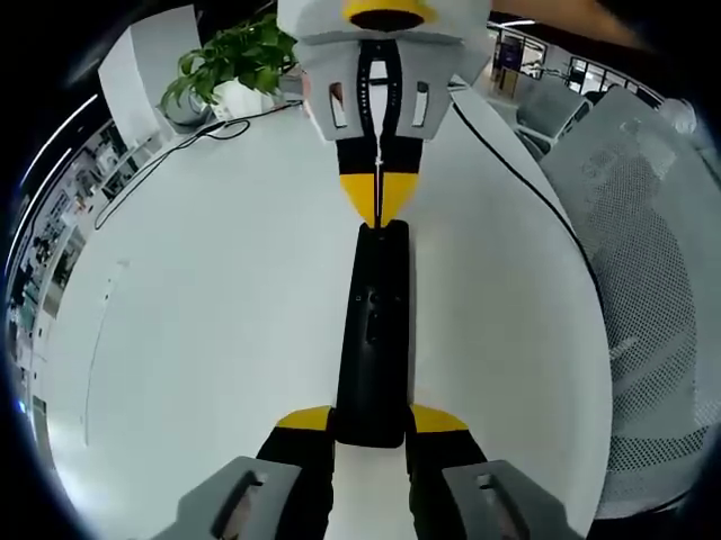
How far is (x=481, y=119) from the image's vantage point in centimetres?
32.7

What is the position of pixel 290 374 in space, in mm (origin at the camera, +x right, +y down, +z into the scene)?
(-52, 56, 137)

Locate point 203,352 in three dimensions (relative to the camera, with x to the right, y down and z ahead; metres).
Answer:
(-0.130, 0.051, 0.144)

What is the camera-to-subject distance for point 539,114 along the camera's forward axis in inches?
30.85

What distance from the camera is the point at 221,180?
0.856 ft

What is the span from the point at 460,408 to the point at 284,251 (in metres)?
0.173

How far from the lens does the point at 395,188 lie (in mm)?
135

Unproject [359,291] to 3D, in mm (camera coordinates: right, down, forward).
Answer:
(-8, 4, 149)

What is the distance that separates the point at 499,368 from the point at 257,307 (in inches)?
6.83

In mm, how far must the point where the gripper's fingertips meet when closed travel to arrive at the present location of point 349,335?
27

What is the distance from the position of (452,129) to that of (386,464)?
1.329 feet

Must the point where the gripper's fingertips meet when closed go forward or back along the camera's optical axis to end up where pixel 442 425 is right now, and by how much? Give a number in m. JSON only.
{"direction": "back", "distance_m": 0.043}

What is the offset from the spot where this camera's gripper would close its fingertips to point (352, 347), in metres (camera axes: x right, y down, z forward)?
(-0.009, -0.015, 0.009)

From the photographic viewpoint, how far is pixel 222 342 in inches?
5.83

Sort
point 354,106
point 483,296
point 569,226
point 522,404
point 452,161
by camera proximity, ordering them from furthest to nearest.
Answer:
point 452,161, point 569,226, point 483,296, point 522,404, point 354,106

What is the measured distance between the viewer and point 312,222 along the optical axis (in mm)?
200

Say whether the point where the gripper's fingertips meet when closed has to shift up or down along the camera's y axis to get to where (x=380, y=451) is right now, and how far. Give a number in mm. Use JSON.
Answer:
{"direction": "down", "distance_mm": 44}

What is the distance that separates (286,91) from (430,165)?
412mm

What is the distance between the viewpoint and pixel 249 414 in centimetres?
12.3

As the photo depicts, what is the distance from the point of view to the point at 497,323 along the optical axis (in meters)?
0.146

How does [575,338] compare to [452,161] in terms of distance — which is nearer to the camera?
[575,338]

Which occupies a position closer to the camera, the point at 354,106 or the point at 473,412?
the point at 354,106

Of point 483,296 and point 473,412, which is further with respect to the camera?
point 483,296

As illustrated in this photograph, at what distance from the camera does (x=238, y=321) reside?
0.156 metres

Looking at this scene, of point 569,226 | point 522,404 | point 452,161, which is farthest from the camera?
point 452,161

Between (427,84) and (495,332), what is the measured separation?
157mm

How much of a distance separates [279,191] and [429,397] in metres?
0.237
